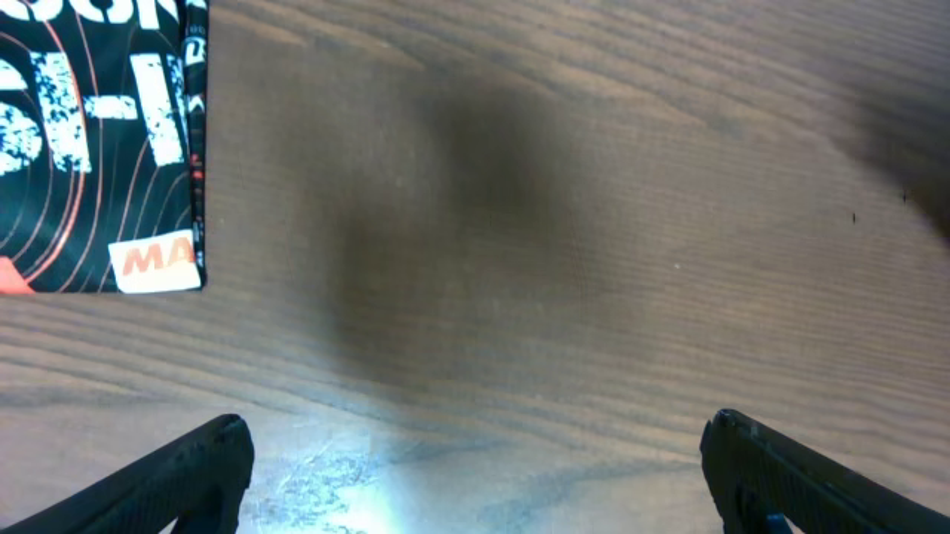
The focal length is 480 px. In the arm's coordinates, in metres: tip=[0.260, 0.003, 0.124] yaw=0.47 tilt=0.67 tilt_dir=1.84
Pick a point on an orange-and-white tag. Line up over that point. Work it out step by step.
Orange-and-white tag: pixel (153, 260)
Spot straight below the gripper: (431, 395)
Gap right in the image ~ -0.122 m
Gap up in the image ~ 0.058 m
Image right, in the arm's axes = (cos(yaw), sin(yaw)) = (cos(0.47), sin(0.47)) = (0.892, 0.453)
Image up, in the arm's axes = (-sin(yaw), cos(yaw)) = (-0.453, 0.892)
Move = gap right * image right + gap up * image up = -0.122 * (0.892, 0.453) + 0.058 * (-0.453, 0.892) = (-0.135, -0.004) m
Target = tip + move = (0.260, 0.003) + (-0.135, -0.004) = (0.125, -0.001) m
Distance to move = sqrt((-0.135)**2 + (-0.004)**2) = 0.135 m
Lined up before the move (within 0.02 m)? 0.135 >= 0.02, so no
